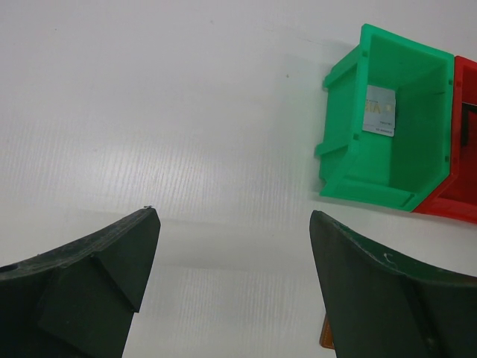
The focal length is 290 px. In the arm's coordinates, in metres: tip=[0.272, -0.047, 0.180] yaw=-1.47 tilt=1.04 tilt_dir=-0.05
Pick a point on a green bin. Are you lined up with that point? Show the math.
Green bin: pixel (373, 168)
Going straight down, the gripper lands at: (199, 217)
Gap right in the image ≈ 0.219 m
Gap up in the image ≈ 0.064 m
Image right, in the arm's axes = (cos(yaw), sin(yaw)) = (cos(-1.47), sin(-1.47)) = (0.101, -0.995)
Image up, in the arm's axes = (-sin(yaw), cos(yaw)) = (0.995, 0.101)
Move = gap right × image right + gap up × image up = 0.219 × (0.101, -0.995) + 0.064 × (0.995, 0.101) = (0.086, -0.211) m
Goal = tip + move = (0.272, -0.047) + (0.086, -0.211) = (0.358, -0.258) m
Distance to move = √(0.086² + (-0.211)²) = 0.228 m
Lined up (within 0.02 m)? 0.228 ≥ 0.02, so no
